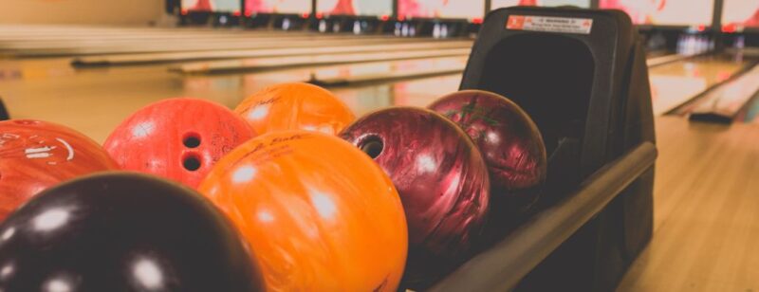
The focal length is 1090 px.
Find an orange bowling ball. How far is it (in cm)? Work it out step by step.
Pixel: (295, 109)
Opposite edges: (237, 107), (355, 116)
Span in pixels = sqrt((355 - 237)^2 + (116 - 107)^2) = 118 px
Real span ≈ 19.2 cm
Depth = focal length * real span / span in pixels = 1090 * 19.2 / 118 = 177.4 cm
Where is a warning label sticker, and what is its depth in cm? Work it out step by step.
Pixel: (549, 24)
Opposite edges: (506, 23), (592, 26)
Span in pixels = sqrt((592 - 506)^2 + (26 - 23)^2) = 86 px
Real span ≈ 17.4 cm
Depth = focal length * real span / span in pixels = 1090 * 17.4 / 86 = 220.5 cm
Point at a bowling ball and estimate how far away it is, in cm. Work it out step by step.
Pixel: (176, 138)
Opposite edges: (106, 148), (250, 129)
Span in pixels = sqrt((250 - 106)^2 + (148 - 129)^2) = 145 px
Real span ≈ 21.2 cm
Depth = focal length * real span / span in pixels = 1090 * 21.2 / 145 = 159.4 cm
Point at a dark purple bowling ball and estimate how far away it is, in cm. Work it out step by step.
Pixel: (428, 175)
Opposite edges: (386, 109), (470, 246)
Span in pixels = sqrt((470 - 386)^2 + (246 - 109)^2) = 161 px
Real span ≈ 22.8 cm
Depth = focal length * real span / span in pixels = 1090 * 22.8 / 161 = 154.4 cm
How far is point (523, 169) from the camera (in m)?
1.729
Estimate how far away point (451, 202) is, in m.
1.544
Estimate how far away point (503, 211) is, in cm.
172.8
